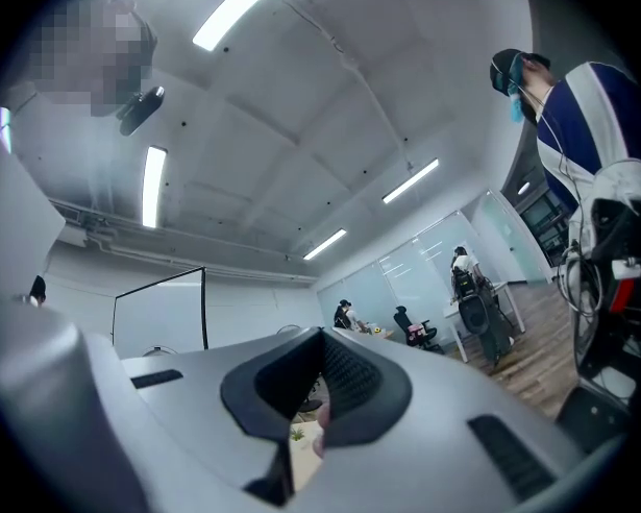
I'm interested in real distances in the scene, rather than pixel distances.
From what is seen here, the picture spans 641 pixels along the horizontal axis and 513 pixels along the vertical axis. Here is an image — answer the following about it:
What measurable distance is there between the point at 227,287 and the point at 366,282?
329.6 cm

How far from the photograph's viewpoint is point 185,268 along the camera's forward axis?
7.886 feet

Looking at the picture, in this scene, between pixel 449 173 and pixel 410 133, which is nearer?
pixel 410 133

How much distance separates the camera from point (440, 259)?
2.806m

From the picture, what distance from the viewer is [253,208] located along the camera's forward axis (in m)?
3.020

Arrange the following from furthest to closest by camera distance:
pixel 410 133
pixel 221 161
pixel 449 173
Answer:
pixel 449 173 → pixel 410 133 → pixel 221 161

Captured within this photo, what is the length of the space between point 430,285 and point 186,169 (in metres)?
4.976

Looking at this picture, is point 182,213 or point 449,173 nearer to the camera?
point 182,213

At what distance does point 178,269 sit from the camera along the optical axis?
2.433 meters

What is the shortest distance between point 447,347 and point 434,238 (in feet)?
7.328

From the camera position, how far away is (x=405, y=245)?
336.2cm

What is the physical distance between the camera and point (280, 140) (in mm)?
2032

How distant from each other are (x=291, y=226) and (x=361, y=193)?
189.4 cm

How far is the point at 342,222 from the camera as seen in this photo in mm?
4051

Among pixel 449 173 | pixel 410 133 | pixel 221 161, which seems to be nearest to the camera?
pixel 221 161

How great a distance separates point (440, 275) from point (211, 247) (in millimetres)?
4921

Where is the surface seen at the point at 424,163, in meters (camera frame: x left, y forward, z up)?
(-2.374, 2.843, 2.117)

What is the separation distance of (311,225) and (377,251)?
1.821 m

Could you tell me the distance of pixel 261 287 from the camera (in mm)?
3820

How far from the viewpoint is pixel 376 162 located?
9.446 ft

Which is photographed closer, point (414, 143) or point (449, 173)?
point (414, 143)

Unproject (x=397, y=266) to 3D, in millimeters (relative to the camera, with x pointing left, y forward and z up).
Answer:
(-1783, 3410, -237)

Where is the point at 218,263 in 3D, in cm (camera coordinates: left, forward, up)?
(221.0, 306.0, -15.7)
